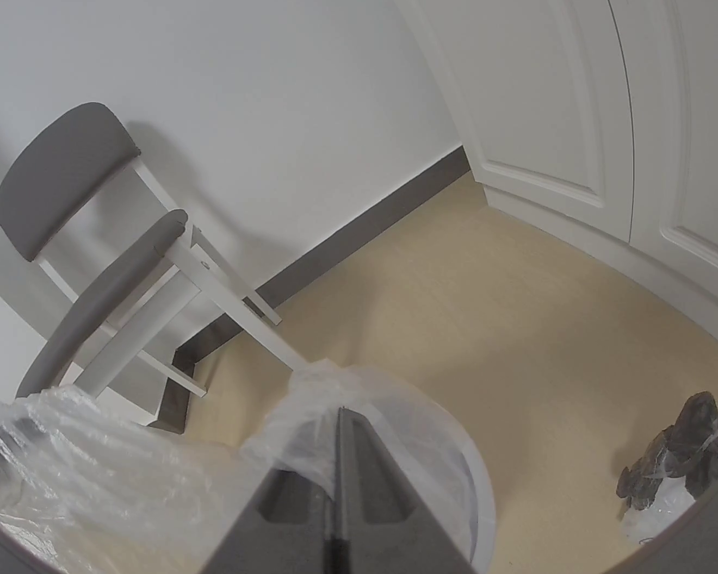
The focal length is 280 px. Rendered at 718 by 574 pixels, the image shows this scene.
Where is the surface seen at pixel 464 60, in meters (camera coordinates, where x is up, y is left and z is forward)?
(0.390, -0.196, 0.391)

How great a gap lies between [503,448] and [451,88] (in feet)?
2.088

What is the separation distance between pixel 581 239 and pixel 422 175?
50.6 cm

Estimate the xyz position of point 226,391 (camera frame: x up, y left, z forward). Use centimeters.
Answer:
(-30.2, 36.9, 72.0)

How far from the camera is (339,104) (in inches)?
25.56

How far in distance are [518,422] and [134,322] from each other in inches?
21.32

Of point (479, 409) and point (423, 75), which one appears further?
point (423, 75)

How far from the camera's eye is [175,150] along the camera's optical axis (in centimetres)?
57.1

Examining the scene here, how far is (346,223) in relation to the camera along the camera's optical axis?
832 mm

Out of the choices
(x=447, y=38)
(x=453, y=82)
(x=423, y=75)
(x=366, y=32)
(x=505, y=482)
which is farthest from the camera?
(x=423, y=75)

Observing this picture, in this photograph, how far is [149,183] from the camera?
0.509 metres

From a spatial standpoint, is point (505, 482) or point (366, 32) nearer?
point (505, 482)

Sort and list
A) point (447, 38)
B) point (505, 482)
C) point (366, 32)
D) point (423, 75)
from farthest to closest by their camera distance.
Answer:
1. point (423, 75)
2. point (366, 32)
3. point (447, 38)
4. point (505, 482)

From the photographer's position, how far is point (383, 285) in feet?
2.348

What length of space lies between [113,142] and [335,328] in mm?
679

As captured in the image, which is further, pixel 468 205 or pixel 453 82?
pixel 468 205

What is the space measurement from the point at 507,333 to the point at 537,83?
398mm

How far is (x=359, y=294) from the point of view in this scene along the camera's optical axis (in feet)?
2.425

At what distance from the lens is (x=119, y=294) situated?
25.4 cm

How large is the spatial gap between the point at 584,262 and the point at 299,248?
2.348 ft

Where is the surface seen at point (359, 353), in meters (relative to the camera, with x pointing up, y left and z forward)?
(-0.142, -0.003, 0.602)

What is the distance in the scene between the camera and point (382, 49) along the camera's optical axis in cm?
60.1

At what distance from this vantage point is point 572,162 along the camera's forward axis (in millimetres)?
355
